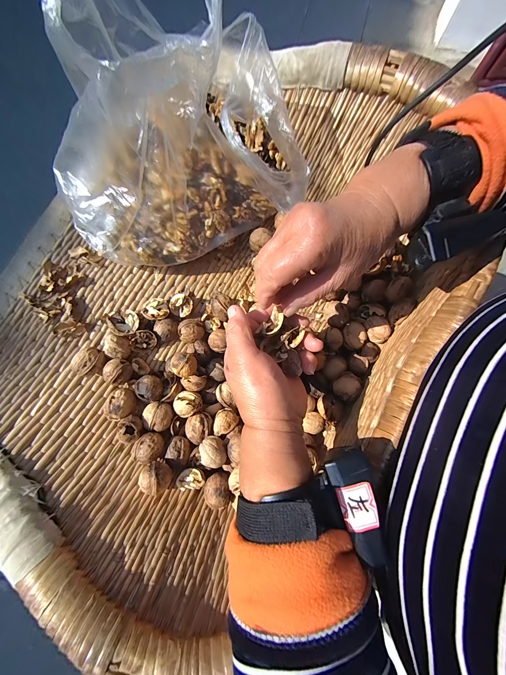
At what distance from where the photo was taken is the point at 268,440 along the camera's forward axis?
0.182 m

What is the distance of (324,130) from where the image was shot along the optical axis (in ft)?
1.081

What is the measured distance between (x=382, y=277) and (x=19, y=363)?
1.525ft

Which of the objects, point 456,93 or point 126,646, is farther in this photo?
point 456,93

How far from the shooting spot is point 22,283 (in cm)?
31.2

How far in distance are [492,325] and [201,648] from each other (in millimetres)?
318

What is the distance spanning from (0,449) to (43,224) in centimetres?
27.2

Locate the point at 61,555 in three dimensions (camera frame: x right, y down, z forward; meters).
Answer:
(-0.163, 0.185, 0.214)

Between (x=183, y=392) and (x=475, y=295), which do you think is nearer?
(x=475, y=295)

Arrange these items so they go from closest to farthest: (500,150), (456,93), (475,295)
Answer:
1. (500,150)
2. (475,295)
3. (456,93)

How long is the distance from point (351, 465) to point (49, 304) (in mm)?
367

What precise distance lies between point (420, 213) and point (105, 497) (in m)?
0.385

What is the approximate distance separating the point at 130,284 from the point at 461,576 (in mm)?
391

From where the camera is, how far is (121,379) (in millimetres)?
295

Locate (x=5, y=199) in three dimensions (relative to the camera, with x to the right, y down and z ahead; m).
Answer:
(-1.025, -0.572, 1.040)

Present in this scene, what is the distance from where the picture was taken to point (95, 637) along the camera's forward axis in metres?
0.184

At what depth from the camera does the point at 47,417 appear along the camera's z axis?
28.4 centimetres

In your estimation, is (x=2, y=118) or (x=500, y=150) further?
(x=2, y=118)

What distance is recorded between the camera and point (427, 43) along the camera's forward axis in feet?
3.824

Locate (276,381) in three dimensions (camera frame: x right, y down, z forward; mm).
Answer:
(18, 34, 193)

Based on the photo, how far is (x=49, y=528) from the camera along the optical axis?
0.225m

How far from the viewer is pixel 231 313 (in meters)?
0.230

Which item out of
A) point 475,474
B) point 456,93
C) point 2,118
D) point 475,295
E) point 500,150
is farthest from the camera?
point 2,118
